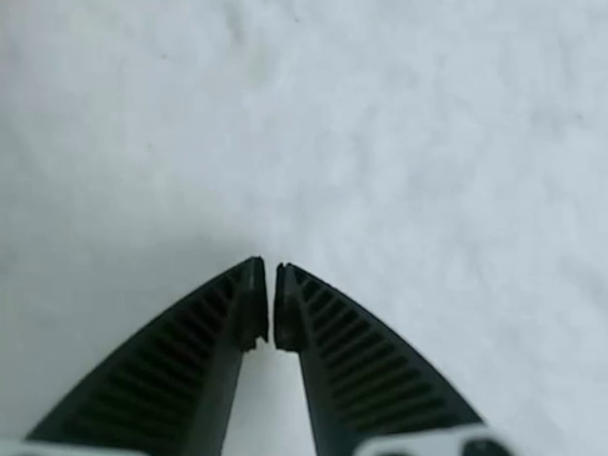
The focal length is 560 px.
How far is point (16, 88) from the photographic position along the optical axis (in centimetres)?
12.9

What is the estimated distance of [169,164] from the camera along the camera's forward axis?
5.15 inches

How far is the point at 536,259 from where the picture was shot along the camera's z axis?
0.133 m

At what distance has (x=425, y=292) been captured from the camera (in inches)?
5.20

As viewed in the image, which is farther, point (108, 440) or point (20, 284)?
point (20, 284)

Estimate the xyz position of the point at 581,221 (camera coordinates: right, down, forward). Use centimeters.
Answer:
(6.6, -0.2, 13.3)

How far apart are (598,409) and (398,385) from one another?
69 mm

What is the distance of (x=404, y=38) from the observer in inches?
5.23

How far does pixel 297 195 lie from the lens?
5.18 inches

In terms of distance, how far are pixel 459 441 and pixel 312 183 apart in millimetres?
69

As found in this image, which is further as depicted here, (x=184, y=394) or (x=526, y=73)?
(x=526, y=73)

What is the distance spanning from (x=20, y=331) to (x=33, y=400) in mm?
16

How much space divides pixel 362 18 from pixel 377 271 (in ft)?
0.198

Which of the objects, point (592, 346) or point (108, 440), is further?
point (592, 346)

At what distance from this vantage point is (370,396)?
90 millimetres

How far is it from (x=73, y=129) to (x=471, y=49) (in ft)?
0.311

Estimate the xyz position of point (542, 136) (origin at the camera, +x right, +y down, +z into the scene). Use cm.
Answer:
(5.7, -2.2, 13.3)

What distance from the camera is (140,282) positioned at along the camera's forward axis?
130mm

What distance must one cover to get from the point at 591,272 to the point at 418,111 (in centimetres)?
5.6

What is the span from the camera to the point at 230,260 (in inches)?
5.15

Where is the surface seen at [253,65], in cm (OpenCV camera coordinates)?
(-1.2, -3.8, 13.2)
